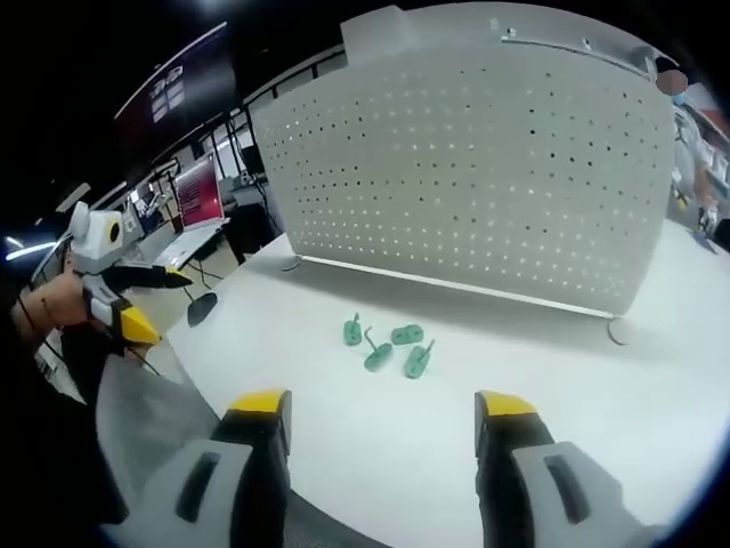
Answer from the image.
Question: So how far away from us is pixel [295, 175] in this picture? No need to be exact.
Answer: 0.42 m from the camera.

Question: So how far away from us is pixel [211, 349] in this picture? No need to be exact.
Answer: 0.37 m from the camera.

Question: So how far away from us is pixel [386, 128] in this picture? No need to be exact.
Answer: 0.29 m from the camera.

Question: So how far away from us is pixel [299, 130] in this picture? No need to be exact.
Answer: 0.35 m from the camera.

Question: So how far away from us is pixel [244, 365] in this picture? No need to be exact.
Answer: 0.33 m from the camera.

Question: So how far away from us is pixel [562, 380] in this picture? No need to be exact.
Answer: 0.22 m from the camera.

